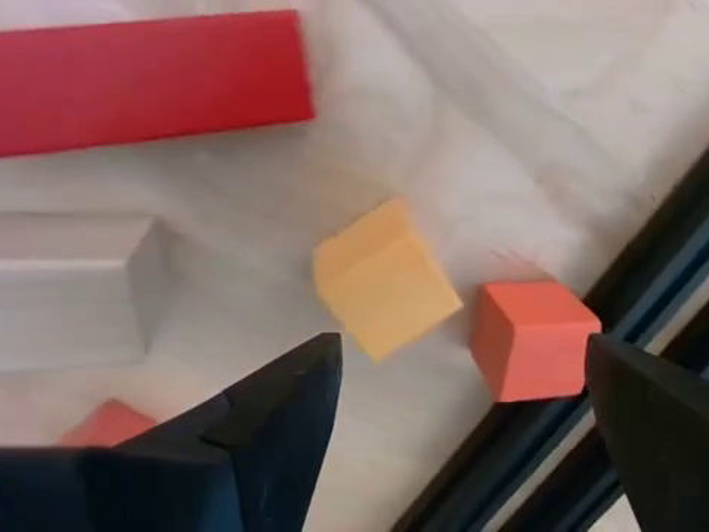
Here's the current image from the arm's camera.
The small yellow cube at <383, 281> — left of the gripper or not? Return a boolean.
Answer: true
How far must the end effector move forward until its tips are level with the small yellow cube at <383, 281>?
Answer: approx. 0.023 metres
